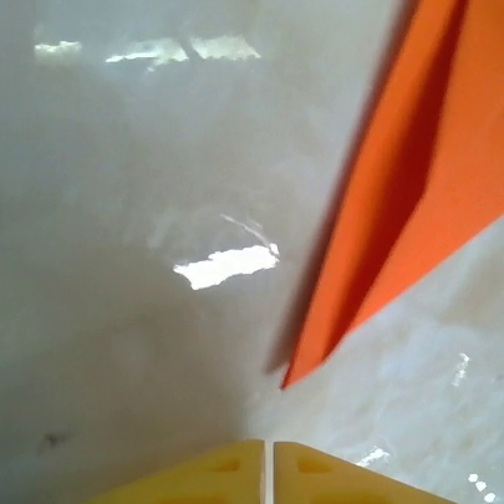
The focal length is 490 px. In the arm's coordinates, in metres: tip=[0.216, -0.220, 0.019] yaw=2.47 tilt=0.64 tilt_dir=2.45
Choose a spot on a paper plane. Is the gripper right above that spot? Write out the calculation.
Paper plane: at (474, 132)
Spot straight below the gripper: (250, 442)
Gap right in the image ≈ 0.055 m
Gap up in the image ≈ 0.056 m
Image right, in the arm's axes = (cos(yaw), sin(yaw)) = (cos(2.47), sin(2.47)) = (-0.783, 0.622)
Image up, in the arm's axes = (-sin(yaw), cos(yaw)) = (-0.622, -0.783)
Move = gap right × image right + gap up × image up = 0.055 × (-0.783, 0.622) + 0.056 × (-0.622, -0.783) = (-0.078, -0.010) m
Goal = tip + move = (0.216, -0.220) + (-0.078, -0.010) = (0.138, -0.230) m
Length of the move = √((-0.078)² + (-0.010)²) = 0.079 m
Lined up (within 0.02 m)? 0.079 ≥ 0.02, so no
